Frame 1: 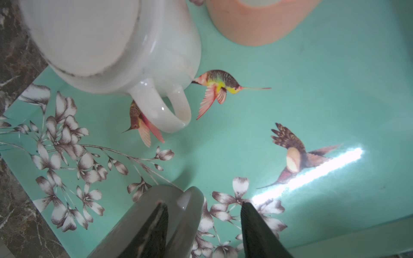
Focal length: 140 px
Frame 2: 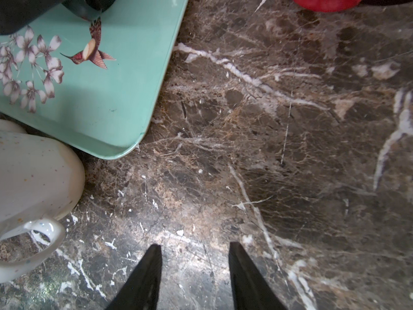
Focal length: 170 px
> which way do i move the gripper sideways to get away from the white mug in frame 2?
right
